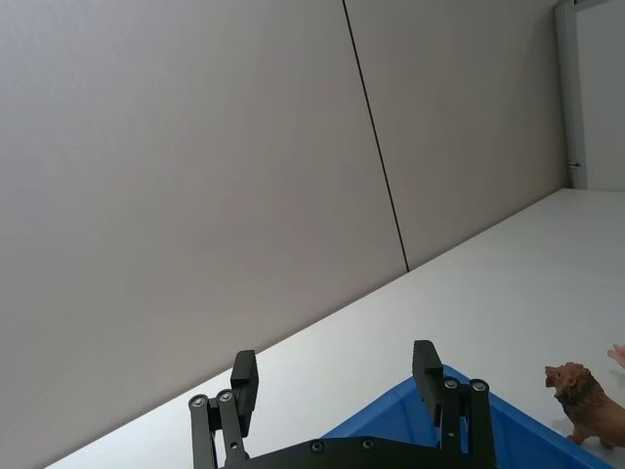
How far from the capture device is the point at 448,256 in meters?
0.666

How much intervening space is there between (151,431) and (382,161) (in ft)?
1.555

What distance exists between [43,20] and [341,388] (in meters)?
0.495

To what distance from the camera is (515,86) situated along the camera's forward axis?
70.3cm

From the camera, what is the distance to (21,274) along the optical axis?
1.304ft

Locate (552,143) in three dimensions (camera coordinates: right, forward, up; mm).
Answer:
(483, 774, 173)

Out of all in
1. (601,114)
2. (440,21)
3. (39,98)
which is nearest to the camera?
(39,98)

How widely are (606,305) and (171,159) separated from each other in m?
0.535

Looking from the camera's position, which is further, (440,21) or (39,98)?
(440,21)

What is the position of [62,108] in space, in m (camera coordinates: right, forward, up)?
(-0.264, 0.400, 0.126)

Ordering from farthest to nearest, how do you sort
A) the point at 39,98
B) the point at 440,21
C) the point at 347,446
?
the point at 440,21 > the point at 39,98 > the point at 347,446

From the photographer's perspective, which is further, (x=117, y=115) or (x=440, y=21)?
(x=440, y=21)

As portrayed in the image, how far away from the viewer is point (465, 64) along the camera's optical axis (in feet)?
2.112

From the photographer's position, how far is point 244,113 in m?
0.490

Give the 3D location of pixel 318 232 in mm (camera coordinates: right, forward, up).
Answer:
(7, 562, -5)

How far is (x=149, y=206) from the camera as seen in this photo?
450mm

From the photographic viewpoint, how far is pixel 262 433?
392 millimetres

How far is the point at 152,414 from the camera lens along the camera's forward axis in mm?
465

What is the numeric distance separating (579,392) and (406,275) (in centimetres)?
37.5

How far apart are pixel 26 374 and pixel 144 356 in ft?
0.381

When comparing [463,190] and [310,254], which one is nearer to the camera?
[310,254]

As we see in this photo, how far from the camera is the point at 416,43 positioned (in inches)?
23.48

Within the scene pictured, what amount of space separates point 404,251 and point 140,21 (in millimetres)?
489
